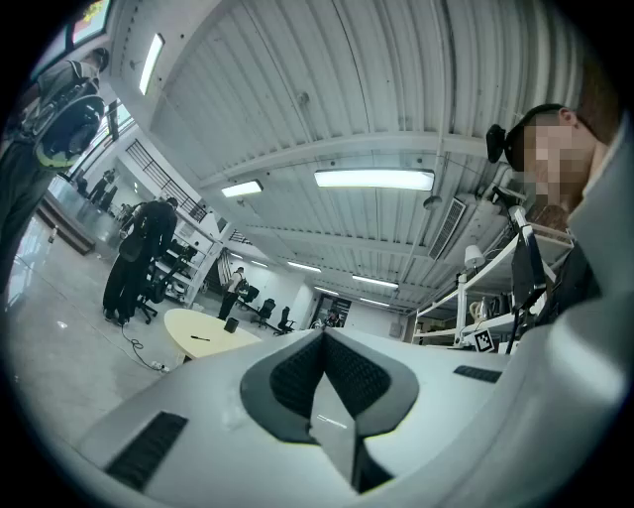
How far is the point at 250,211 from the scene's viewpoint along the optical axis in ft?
11.97

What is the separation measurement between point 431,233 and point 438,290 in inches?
82.15

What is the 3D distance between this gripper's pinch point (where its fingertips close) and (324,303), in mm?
6048

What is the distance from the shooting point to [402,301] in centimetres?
495.1

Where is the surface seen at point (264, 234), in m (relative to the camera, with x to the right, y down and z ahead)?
(-1.611, -0.472, 4.173)

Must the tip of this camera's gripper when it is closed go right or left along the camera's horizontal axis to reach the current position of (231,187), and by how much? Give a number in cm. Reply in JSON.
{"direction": "left", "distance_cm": 154.7}

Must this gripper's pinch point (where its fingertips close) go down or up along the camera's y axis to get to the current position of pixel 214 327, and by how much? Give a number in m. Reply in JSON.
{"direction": "down", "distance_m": 0.610}

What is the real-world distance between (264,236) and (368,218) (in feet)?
11.64

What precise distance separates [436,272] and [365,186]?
296.1 cm

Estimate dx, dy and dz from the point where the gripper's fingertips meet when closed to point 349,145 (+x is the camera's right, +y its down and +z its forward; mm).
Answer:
(287, -1105, 1186)

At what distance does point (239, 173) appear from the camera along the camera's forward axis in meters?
2.15

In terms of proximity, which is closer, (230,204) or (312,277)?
(230,204)

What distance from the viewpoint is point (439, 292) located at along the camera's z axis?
3.12 meters

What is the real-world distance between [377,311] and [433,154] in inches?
207.01

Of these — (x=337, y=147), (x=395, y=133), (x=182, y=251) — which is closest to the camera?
(x=395, y=133)

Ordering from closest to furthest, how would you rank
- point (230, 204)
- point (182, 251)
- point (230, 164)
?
1. point (230, 164)
2. point (230, 204)
3. point (182, 251)

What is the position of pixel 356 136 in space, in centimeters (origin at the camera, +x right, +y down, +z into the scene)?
(37.1, -116.3, 128.0)

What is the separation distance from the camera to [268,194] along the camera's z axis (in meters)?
2.77

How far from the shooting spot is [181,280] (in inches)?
108.09

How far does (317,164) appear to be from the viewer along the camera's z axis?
1.82 meters

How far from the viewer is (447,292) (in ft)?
9.68

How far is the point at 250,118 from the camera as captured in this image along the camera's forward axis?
1421 mm

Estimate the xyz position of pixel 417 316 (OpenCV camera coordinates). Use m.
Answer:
(2.100, 1.398, 2.726)

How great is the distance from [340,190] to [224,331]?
2.21m

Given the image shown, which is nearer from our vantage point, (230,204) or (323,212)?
(323,212)

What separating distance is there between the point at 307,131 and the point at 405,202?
5.065 feet
